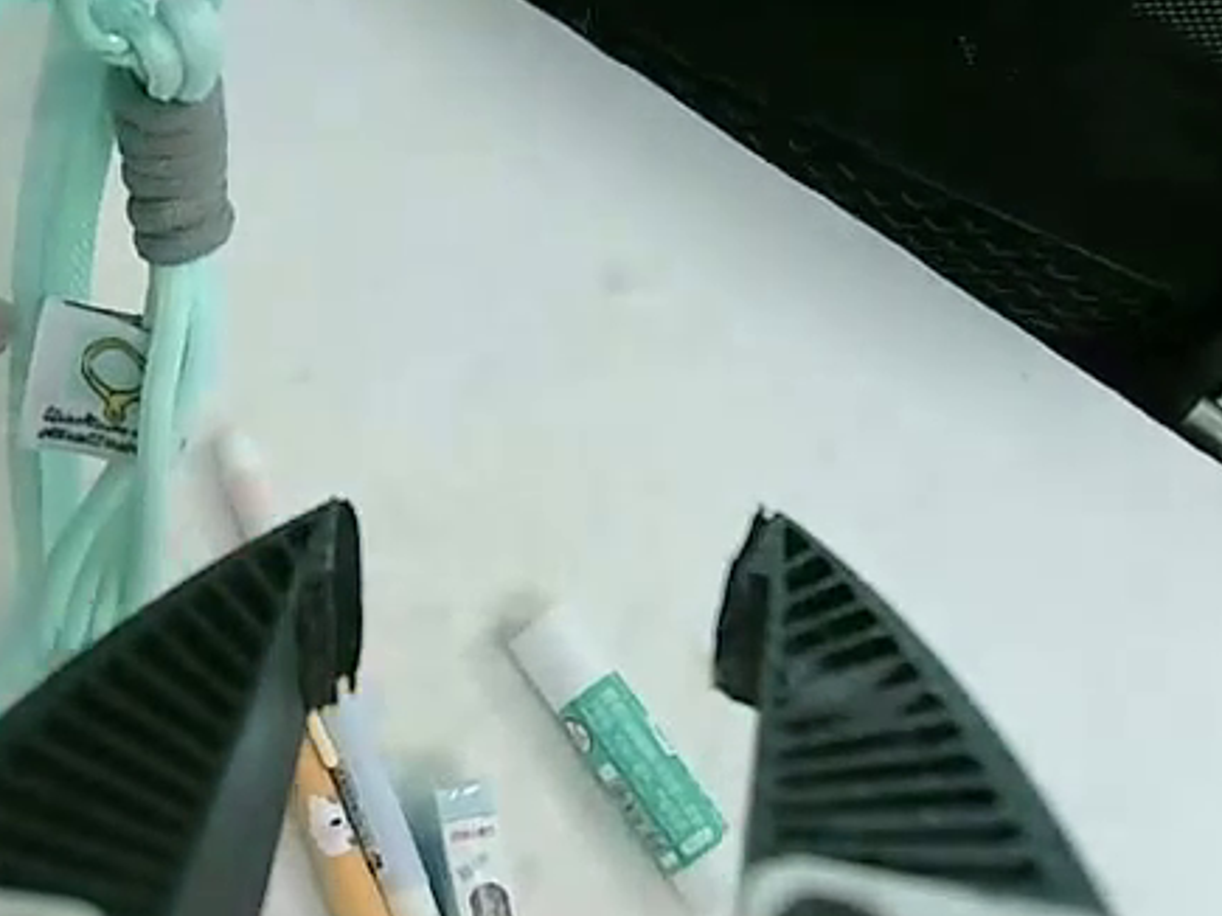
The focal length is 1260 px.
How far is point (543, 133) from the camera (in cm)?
46.6
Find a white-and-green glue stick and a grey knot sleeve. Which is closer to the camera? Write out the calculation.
White-and-green glue stick: at (619, 740), depth ≈ 32.1 cm
Grey knot sleeve: at (175, 167), depth ≈ 18.7 cm
Compare the depths: 18.7 < 32.1
Closer: grey knot sleeve
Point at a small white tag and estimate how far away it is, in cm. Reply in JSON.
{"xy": [91, 397], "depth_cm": 20.5}
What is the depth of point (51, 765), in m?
0.09
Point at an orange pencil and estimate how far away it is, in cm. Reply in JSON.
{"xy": [355, 883], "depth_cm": 29.2}
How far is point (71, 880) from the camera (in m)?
0.08
